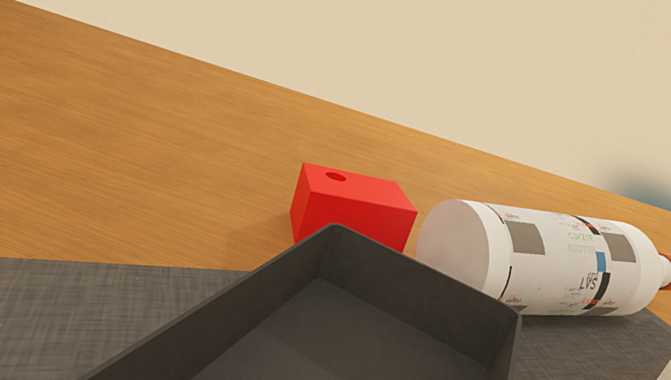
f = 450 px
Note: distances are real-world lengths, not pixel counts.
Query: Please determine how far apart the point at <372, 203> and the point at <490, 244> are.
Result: 0.084 meters
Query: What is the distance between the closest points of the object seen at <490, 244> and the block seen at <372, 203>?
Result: 0.009 meters
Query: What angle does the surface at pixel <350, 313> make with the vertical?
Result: 90 deg
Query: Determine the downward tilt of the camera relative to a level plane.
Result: 21 deg
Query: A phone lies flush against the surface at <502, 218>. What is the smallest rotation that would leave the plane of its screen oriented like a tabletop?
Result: 16 deg
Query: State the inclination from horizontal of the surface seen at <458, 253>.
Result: 90 deg
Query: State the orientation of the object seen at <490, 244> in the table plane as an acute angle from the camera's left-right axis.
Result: 19 deg
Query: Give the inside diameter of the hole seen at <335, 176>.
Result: 0.016 meters
